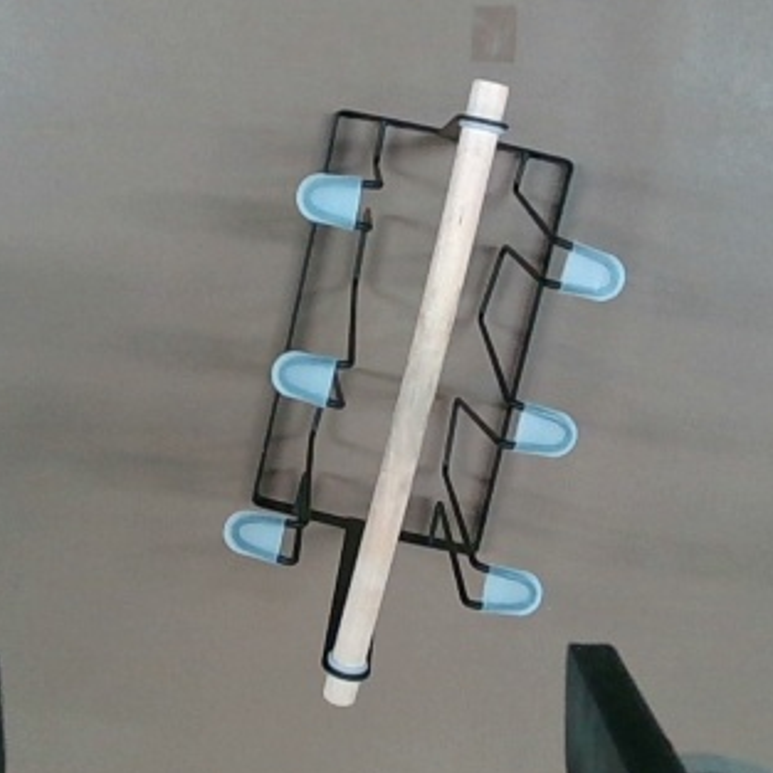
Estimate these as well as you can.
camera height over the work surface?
52.7 centimetres
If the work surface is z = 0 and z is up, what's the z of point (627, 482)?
0.0 centimetres
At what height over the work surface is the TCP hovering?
37.3 centimetres
